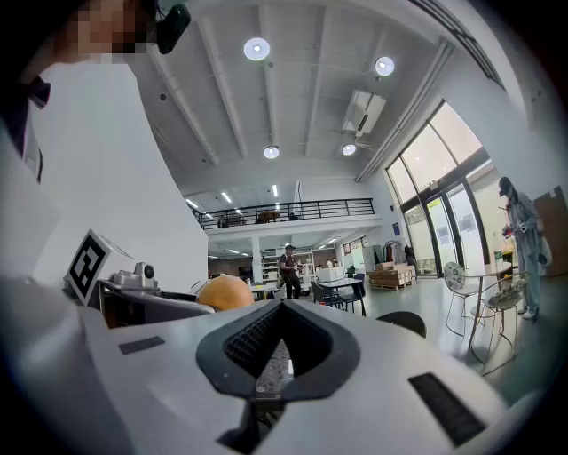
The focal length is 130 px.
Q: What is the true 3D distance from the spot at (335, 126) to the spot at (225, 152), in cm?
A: 452.1 cm
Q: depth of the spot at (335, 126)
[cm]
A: 409.6 cm
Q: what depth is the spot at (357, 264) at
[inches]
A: 252.6 in
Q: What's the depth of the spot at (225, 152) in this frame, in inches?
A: 196.4 in
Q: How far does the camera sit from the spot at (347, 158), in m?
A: 5.526 m
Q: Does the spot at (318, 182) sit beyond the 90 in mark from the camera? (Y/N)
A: Y
